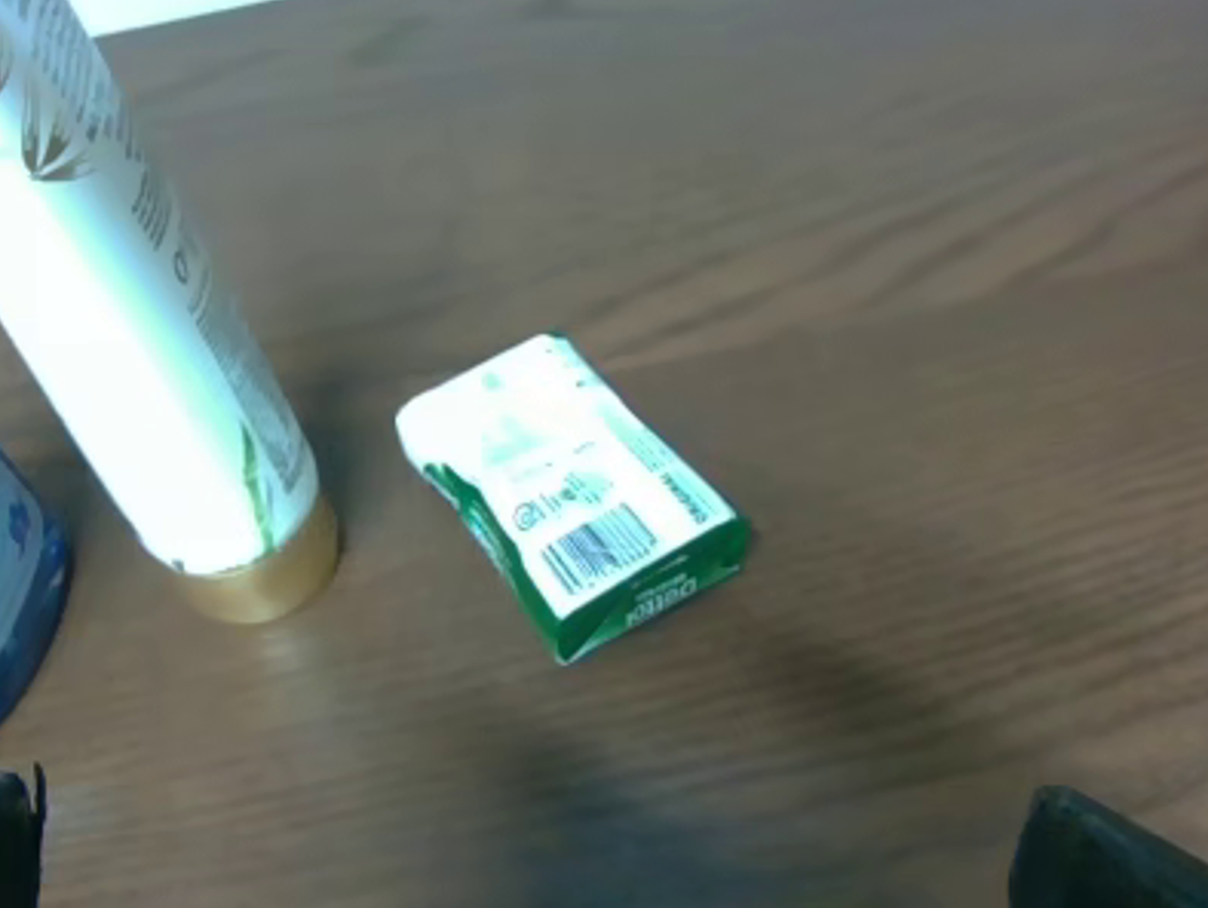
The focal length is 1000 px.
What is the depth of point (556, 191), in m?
0.39
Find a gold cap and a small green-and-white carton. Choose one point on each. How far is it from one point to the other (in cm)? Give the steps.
Gold cap: at (268, 575), depth: about 25.5 cm
Small green-and-white carton: at (571, 501), depth: about 24.3 cm
Difference in the image plane: about 7.9 cm
Depth difference = 25.5 - 24.3 = 1.2 cm
Total distance = sqrt(difference in the image plane^2 + depth difference^2) = sqrt(7.9^2 + 1.2^2) = 8.0 cm
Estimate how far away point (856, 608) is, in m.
0.25
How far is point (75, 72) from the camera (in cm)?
17.2
